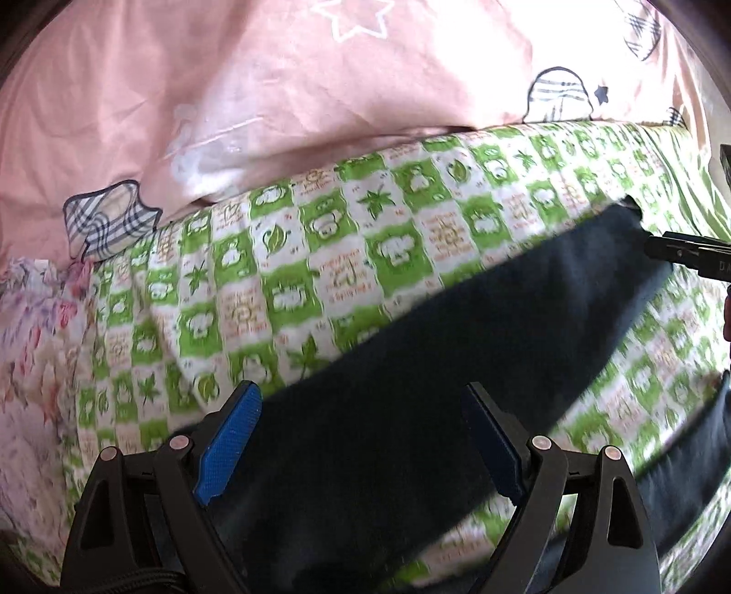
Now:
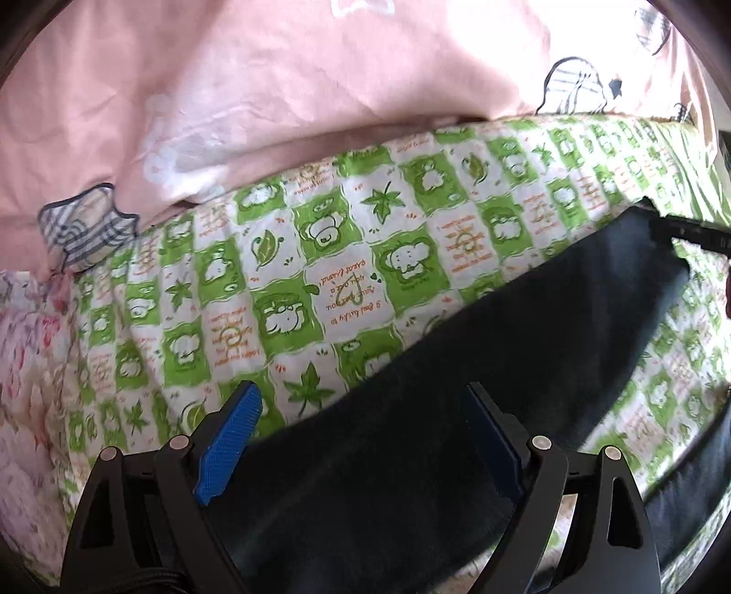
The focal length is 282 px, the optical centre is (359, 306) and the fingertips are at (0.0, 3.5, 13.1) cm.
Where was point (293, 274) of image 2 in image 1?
[298, 261]
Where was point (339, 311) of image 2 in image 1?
[336, 291]
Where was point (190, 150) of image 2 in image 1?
[211, 154]
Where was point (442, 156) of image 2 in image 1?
[429, 162]
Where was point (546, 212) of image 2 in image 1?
[525, 210]
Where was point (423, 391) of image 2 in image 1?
[405, 357]
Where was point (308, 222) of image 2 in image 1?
[311, 218]
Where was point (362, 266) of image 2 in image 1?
[356, 254]
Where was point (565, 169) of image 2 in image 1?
[546, 172]
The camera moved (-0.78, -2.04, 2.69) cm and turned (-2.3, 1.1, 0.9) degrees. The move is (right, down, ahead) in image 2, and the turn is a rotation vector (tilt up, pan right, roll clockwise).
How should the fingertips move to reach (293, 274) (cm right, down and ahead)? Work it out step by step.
Match in image 1: (298, 261)
Lens distortion: small
With the camera's turn undone = (298, 261) rotated by (2.3, -1.1, -0.9) degrees = (291, 250)
Parallax in y = 250 − 274 = -24 px
Pixels from centre = 250 − 306 = -56 px
Depth = (focal length × move down − pixels from centre × move ahead) / parallax = (282 × (-2.04) − (-56) × 2.69) / (-24) = (-575.28 − (-150.64)) / (-24) = -424.64 / (-24) = 17.7 cm
Right of the camera ≈ -4.3 cm
Down from the camera ≈ -2.1 cm
Offset = (right, down, depth) − fingertips = (-4.3, -2.1, 17.7) − (0.0, 3.5, 13.1) = (-4.3, -5.6, 4.6) cm
Would the fingertips close on that exact spot? no
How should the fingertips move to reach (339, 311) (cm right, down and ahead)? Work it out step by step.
Match in image 1: (336, 291)
Lens distortion: small
With the camera's turn undone = (336, 291) rotated by (2.3, -1.1, -0.9) degrees = (330, 280)
Parallax in y = 280 − 311 = -31 px
Pixels from centre = 280 − 306 = -26 px
Depth = (focal length × move down − pixels from centre × move ahead) / parallax = (282 × (-2.04) − (-26) × 2.69) / (-31) = (-575.28 − (-69.94)) / (-31) = -505.34 / (-31) = 16.3 cm
Right of the camera = (x − centre x) × depth / focal length = (339 − 359) × 16.3 / 282 = -1.2 cm
Down from the camera = (y − centre y) × depth / focal length = (311 − 306) × 16.3 / 282 = 0.3 cm
Offset = (right, down, depth) − fingertips = (-1.2, 0.3, 16.3) − (0.0, 3.5, 13.1) = (-1.2, -3.2, 3.2) cm
Would the fingertips close on that exact spot? no
